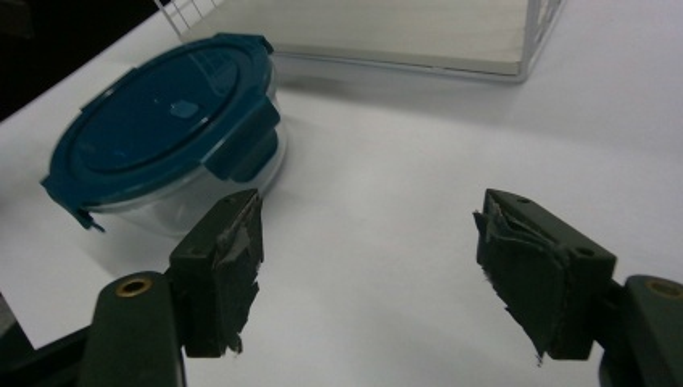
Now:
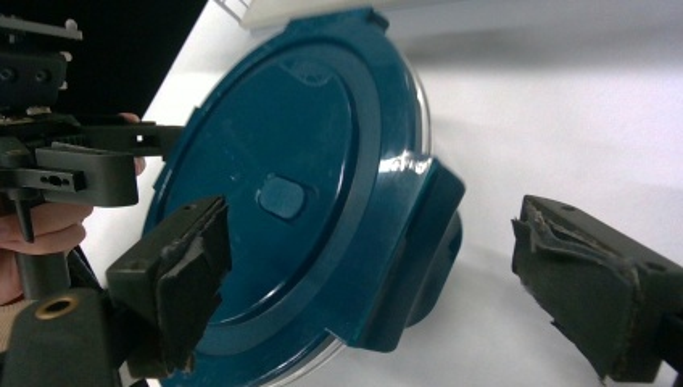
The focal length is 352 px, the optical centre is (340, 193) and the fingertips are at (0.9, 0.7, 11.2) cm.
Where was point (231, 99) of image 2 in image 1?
[163, 67]
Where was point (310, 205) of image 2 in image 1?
[200, 113]
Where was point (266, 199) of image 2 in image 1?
[175, 110]
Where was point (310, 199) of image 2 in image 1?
[201, 111]
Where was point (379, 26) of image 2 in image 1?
[266, 49]
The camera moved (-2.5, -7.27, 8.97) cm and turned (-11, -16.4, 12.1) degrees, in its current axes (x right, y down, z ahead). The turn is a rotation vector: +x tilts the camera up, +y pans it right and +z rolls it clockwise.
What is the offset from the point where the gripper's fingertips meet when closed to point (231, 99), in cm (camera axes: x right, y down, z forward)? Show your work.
Same point in image 1: (163, 67)
Lens distortion: small
Corrected for the turn = (163, 67) rotated by (11, 16.4, -12.1) degrees = (239, 33)
Shift in y = 33 − 99 = -66 px
Pixels from centre = 33 − 193 = -160 px
Depth = (focal length × move down − pixels from centre × move ahead) ÷ shift = (352 × (-7.27) − (-160) × 8.97) ÷ (-66) = (-2559.04 − (-1435.2)) ÷ (-66) = -1123.84 ÷ (-66) = 17.0 cm
Right of the camera = (x − centre x) × depth ÷ focal length = (231 − 340) × 17.0 ÷ 352 = -5.3 cm
Down from the camera = (y − centre y) × depth ÷ focal length = (99 − 193) × 17.0 ÷ 352 = -4.5 cm
Offset = (right, down, depth) − fingertips = (-5.3, -4.5, 17.0) − (0.9, 0.7, 11.2) = (-6.2, -5.2, 5.8) cm
Between the fingers? no
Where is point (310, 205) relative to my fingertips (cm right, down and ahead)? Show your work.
Same point in image 1: (200, 113)
Lens distortion: small
Corrected for the turn = (200, 113) rotated by (11, 16.4, -12.1) degrees = (283, 68)
Shift in y = 68 − 205 = -137 px
Pixels from centre = 68 − 193 = -125 px
Depth = (focal length × move down − pixels from centre × move ahead) ÷ shift = (352 × (-7.27) − (-125) × 8.97) ÷ (-137) = (-2559.04 − (-1121.25)) ÷ (-137) = -1437.79 ÷ (-137) = 10.5 cm
Right of the camera = (x − centre x) × depth ÷ focal length = (310 − 340) × 10.5 ÷ 352 = -0.9 cm
Down from the camera = (y − centre y) × depth ÷ focal length = (205 − 193) × 10.5 ÷ 352 = 0.4 cm
Offset = (right, down, depth) − fingertips = (-0.9, 0.4, 10.5) − (0.9, 0.7, 11.2) = (-1.8, -0.3, -0.7) cm
Between the fingers? yes
